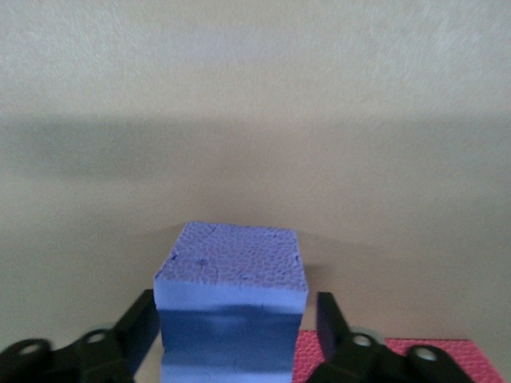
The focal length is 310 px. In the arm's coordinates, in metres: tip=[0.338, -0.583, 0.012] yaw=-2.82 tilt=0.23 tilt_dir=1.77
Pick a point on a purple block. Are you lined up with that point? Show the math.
Purple block: at (231, 299)
Where the gripper would land: (238, 311)
Error right in the picture ≈ 0.002 m
Error up in the picture ≈ 0.034 m
Picture right, in the arm's axes = (cos(yaw), sin(yaw)) = (cos(-2.82), sin(-2.82)) = (-0.949, -0.316)
Picture up, in the arm's axes = (-sin(yaw), cos(yaw)) = (0.316, -0.949)
Move = error right × picture right + error up × picture up = 0.002 × (-0.949, -0.316) + 0.034 × (0.316, -0.949) = (0.009, -0.033) m
Target = tip + move = (0.338, -0.583) + (0.009, -0.033) = (0.347, -0.616) m
Length of the move = √(0.009² + (-0.033)²) = 0.034 m
Lined up (within 0.02 m)? 0.034 ≥ 0.02, so no
